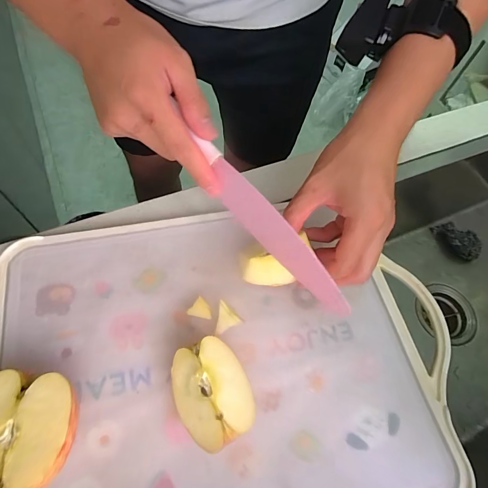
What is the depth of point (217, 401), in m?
0.234
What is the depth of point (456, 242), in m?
0.620
